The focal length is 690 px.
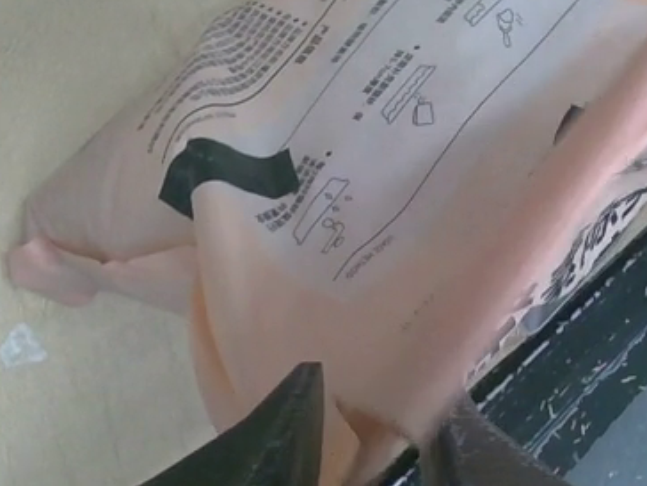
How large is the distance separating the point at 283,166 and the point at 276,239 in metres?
0.028

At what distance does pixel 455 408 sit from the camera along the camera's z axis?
11.0 cm

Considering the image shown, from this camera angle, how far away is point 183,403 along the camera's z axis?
32.9 centimetres

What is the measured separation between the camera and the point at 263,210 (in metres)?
0.203

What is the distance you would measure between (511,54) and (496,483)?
6.60 inches

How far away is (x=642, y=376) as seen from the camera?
539 mm

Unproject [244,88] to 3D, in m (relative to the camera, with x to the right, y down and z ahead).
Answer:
(-0.027, -0.053, 0.244)

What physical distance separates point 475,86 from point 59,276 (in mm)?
180

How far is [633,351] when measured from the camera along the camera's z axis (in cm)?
52.5

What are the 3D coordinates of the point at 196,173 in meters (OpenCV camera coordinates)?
(-0.038, -0.021, 0.219)

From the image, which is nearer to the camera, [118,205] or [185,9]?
[118,205]

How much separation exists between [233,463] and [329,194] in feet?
0.388

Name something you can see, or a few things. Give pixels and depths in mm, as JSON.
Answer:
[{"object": "bag", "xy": [367, 127], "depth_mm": 211}]

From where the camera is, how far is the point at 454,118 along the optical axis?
0.204m

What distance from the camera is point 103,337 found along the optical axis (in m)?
0.305

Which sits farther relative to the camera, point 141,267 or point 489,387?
point 489,387

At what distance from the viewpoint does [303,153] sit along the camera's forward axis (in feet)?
0.703

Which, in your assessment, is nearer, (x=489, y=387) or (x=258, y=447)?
(x=258, y=447)
